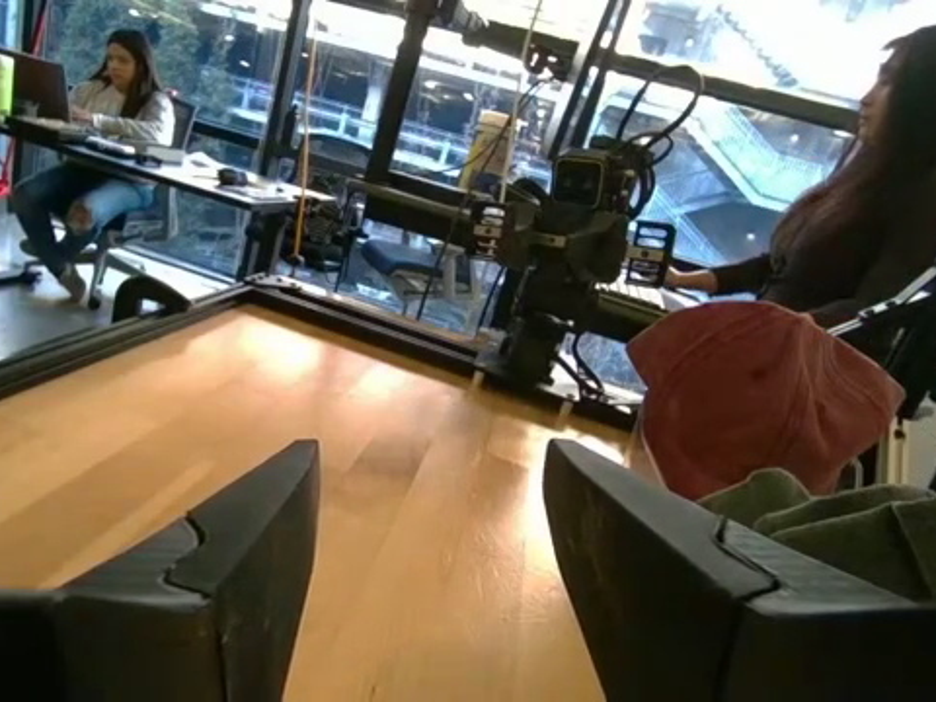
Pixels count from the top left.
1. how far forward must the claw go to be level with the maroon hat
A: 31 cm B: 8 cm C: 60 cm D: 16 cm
A
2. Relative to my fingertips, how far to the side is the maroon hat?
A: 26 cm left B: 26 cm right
B
